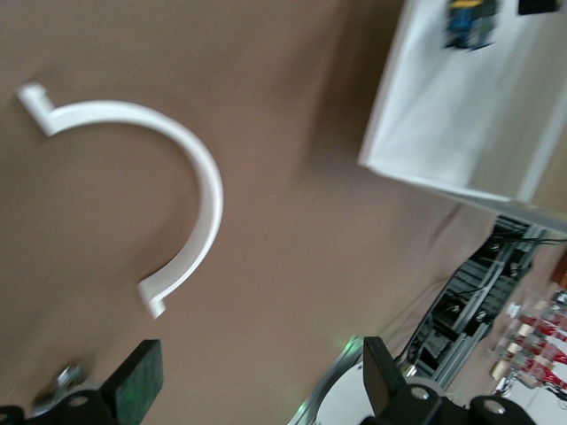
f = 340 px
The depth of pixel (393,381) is 114 mm.
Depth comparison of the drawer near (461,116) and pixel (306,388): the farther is pixel (306,388).
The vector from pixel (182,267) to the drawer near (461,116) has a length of 333 mm.
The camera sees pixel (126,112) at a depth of 224 mm.
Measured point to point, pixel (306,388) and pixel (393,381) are 494 mm apart.
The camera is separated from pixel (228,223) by 330 mm.
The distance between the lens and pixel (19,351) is 255 mm.
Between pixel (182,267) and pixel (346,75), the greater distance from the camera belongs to pixel (346,75).
